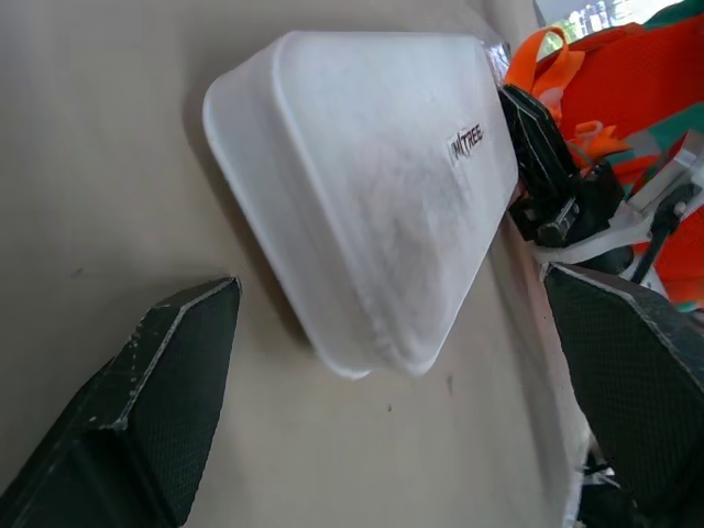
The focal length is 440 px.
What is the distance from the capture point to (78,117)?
0.079 m

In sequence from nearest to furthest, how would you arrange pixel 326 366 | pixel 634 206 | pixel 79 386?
pixel 79 386
pixel 326 366
pixel 634 206

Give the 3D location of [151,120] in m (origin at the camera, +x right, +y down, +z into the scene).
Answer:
(-0.042, -0.031, 0.091)

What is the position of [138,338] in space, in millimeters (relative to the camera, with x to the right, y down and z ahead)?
(-33, 11, 67)

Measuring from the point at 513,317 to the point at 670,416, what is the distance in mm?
200

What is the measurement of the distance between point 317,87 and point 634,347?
0.075m

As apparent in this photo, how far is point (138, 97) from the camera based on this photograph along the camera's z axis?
89 millimetres

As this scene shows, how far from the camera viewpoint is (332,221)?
0.289 ft

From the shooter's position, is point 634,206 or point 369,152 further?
point 634,206

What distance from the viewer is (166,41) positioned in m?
0.097

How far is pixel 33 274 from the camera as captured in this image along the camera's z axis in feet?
0.231

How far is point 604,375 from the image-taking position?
0.075m

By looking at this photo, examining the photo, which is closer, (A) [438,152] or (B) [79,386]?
(B) [79,386]

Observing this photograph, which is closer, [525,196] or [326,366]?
[326,366]

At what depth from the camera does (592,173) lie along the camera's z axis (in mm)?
238

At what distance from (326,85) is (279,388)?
71 millimetres

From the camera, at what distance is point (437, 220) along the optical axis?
12.6cm

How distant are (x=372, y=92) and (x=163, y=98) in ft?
0.162

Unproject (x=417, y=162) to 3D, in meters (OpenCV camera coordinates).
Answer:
(0.019, -0.029, 0.124)

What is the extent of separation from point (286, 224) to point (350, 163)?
0.019 meters

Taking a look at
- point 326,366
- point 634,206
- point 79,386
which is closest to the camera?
point 79,386

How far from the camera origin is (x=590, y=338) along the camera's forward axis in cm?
8.1

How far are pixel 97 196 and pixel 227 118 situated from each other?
2.9 centimetres
